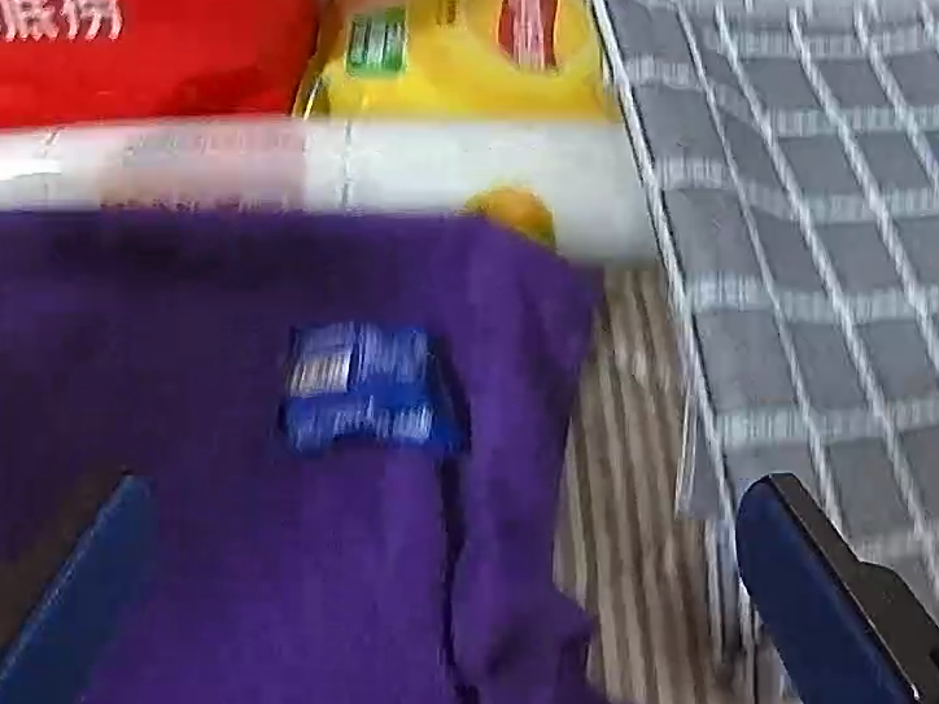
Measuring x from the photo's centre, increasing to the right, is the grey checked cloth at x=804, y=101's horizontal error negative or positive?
positive
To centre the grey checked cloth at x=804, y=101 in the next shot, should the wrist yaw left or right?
right
